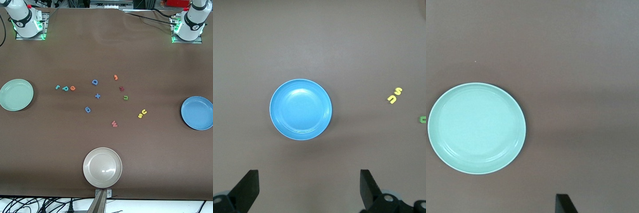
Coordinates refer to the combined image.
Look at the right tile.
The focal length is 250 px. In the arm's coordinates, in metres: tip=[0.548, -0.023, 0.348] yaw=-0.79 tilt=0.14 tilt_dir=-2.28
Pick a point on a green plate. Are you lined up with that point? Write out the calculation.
Green plate: at (476, 129)
Where the gripper would land: (492, 97)
Error right in the picture: about -0.036 m
Error up in the picture: about -0.069 m
Picture right, in the arm's axes = (cos(yaw), sin(yaw)) = (cos(-0.79), sin(-0.79)) = (0.704, -0.710)
Picture up, in the arm's axes = (-sin(yaw), cos(yaw)) = (0.710, 0.704)
Move = error right * picture right + error up * picture up = -0.036 * (0.704, -0.710) + (-0.069) * (0.710, 0.704) = (-0.074, -0.023) m
New position = tip + move = (0.548, -0.023) + (-0.074, -0.023) = (0.474, -0.046) m
Length of the move = sqrt((-0.074)^2 + (-0.023)^2) = 0.077 m
Lined up (within 0.02 m)? 0.077 >= 0.02, so no
